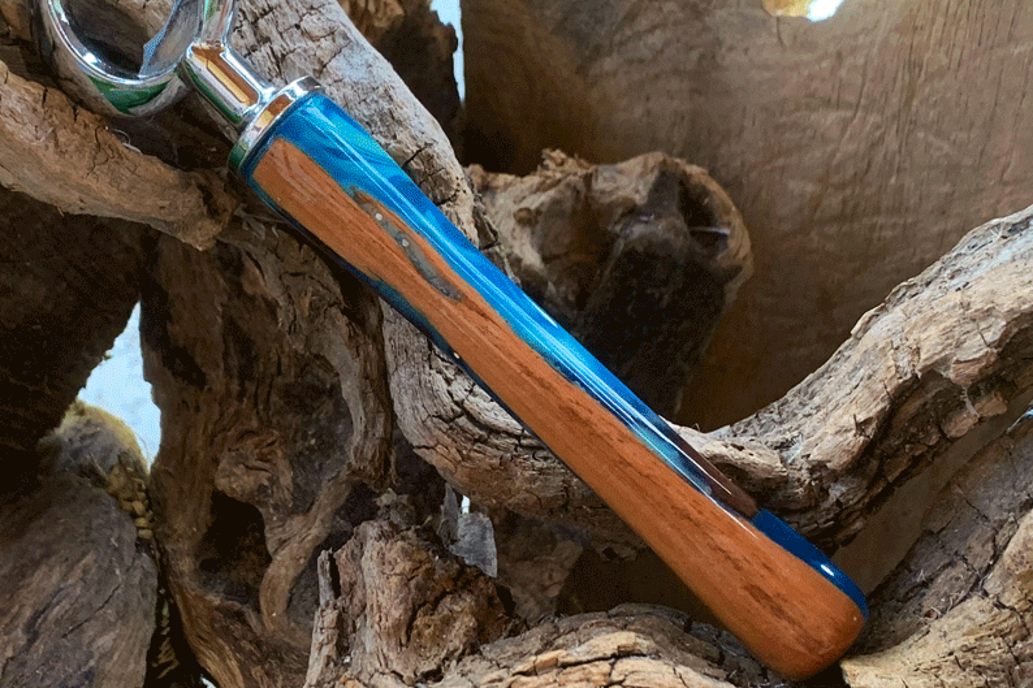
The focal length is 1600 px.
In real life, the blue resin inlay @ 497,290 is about 12 cm long.
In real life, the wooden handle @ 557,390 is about 12 cm long.
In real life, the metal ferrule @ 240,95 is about 2 cm long.
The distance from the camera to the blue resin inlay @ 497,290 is 25 cm.
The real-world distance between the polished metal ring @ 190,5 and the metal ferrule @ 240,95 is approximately 2 cm.
